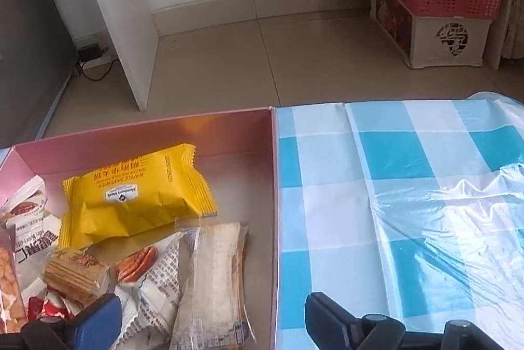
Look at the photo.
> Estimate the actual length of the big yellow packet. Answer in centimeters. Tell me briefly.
Maybe 10.8 centimetres.
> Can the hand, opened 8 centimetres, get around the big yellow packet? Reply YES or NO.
YES
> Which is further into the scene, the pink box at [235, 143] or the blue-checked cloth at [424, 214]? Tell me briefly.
I think the pink box.
